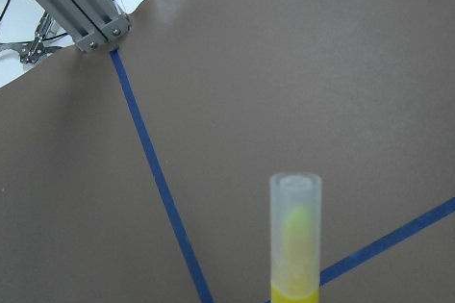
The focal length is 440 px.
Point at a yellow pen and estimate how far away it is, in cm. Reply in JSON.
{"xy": [293, 191], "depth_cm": 14.3}
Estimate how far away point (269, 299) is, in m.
0.361
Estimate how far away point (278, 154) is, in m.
0.421
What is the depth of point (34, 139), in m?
0.516
